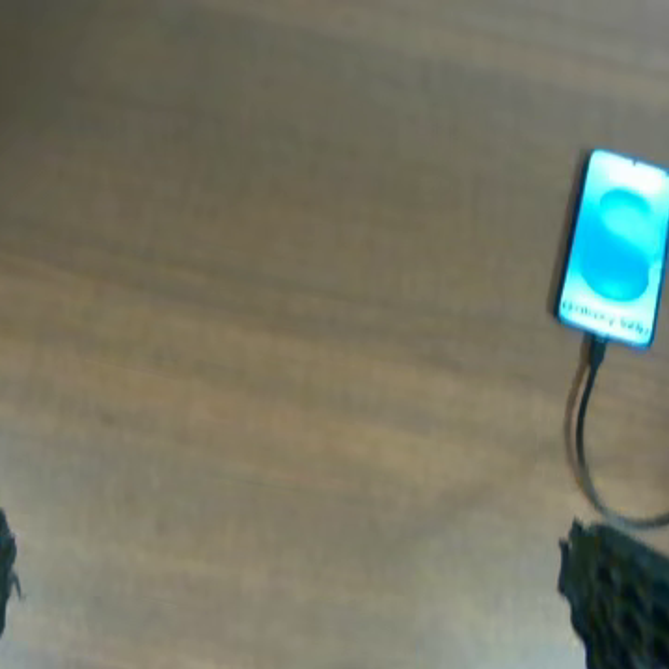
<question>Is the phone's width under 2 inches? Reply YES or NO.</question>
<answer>NO</answer>
